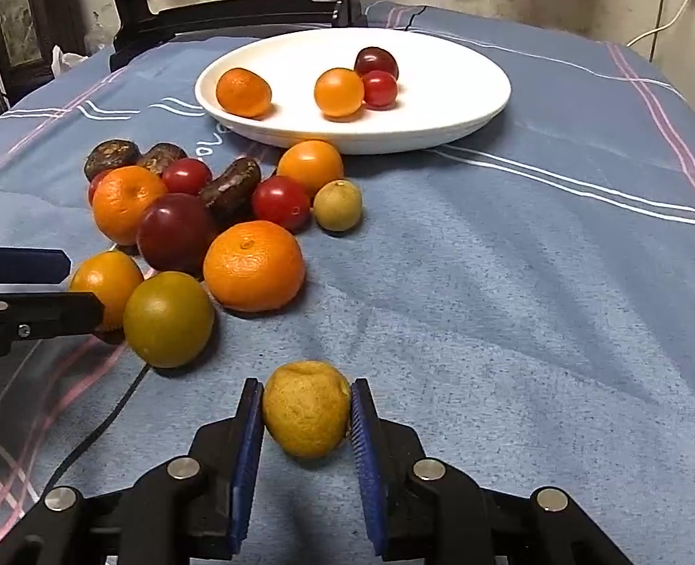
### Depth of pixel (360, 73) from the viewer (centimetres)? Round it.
The camera is 31 cm from pixel (360, 73).

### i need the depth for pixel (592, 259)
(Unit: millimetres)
197 mm, roughly.

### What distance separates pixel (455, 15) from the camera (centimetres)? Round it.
55 cm.

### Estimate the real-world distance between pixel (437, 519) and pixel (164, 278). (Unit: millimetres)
Approximately 132 mm.

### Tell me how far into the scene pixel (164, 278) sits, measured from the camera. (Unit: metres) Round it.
0.15 m or so.

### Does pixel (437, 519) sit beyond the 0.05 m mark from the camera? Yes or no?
yes

